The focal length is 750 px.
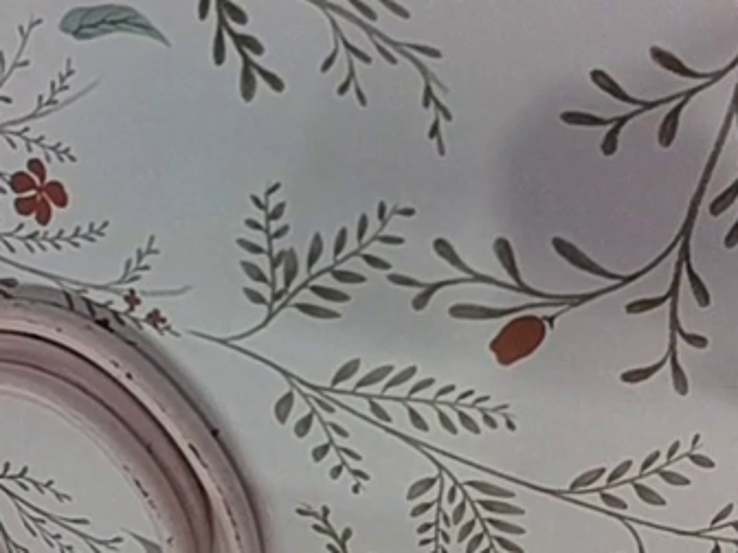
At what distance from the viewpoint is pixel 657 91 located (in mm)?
119

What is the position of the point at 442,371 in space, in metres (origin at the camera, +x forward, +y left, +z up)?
(0.139, -0.014, -0.018)

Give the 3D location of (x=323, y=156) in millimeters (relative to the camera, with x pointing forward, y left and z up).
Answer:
(133, 8, 21)

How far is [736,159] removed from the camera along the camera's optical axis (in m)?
0.118

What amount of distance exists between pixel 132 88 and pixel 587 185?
0.284 feet

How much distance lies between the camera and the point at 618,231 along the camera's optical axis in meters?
0.126

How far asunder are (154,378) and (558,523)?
0.088 m

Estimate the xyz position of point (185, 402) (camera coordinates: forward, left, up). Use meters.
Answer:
(0.152, 0.038, -0.026)

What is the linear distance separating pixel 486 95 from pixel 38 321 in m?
0.104

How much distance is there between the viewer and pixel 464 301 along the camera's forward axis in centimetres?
13.5

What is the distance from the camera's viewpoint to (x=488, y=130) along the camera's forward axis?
4.97 inches

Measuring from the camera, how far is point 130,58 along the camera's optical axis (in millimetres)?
136

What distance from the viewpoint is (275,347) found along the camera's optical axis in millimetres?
144

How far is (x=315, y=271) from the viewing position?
13.9cm

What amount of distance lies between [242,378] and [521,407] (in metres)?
0.055

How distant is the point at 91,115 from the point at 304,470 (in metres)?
0.084

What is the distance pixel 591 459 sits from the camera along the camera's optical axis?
137 millimetres

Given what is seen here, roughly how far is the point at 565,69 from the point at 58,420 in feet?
0.431

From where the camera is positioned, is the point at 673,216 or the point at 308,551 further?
the point at 308,551
